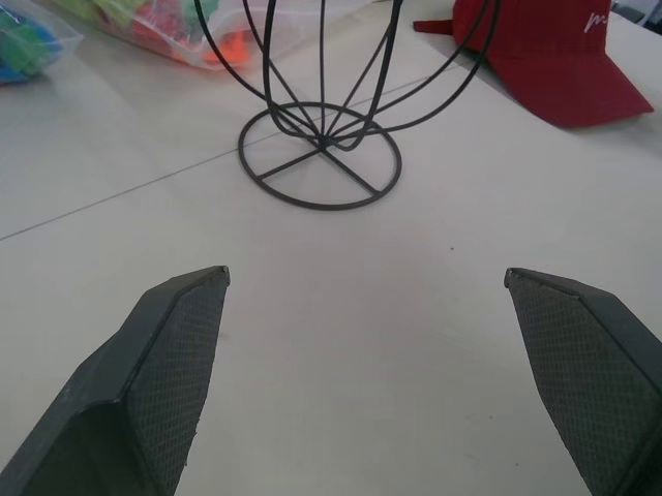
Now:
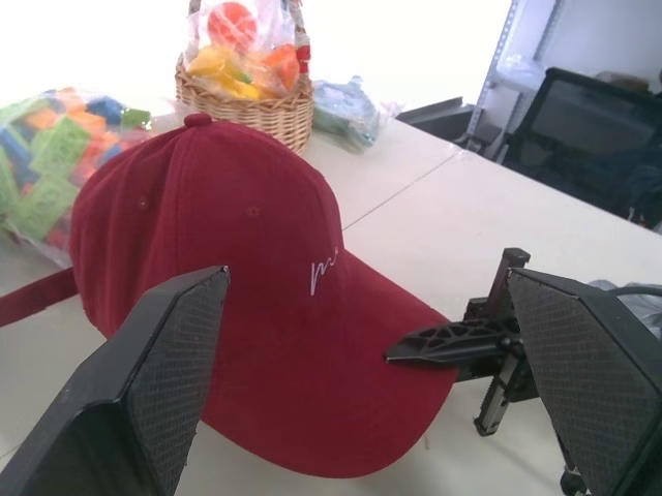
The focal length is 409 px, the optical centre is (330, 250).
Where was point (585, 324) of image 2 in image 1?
on the gripper
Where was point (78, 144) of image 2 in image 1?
out of view
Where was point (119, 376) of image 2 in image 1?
on the gripper
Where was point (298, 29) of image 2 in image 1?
out of view
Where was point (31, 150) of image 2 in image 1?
out of view
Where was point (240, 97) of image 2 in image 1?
out of view
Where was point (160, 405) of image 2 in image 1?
on the gripper
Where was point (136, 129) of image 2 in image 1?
out of view
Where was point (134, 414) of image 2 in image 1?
on the gripper
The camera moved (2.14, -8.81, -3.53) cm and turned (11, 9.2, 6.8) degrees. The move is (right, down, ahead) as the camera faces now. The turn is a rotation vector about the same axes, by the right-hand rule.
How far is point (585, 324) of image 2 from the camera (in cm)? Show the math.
Same point in image 1: it moves with the camera, so can't triangulate
Depth ≈ 7.1 cm
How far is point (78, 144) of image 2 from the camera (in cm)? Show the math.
Same point in image 1: out of view, so can't triangulate
Depth ≈ 42.2 cm
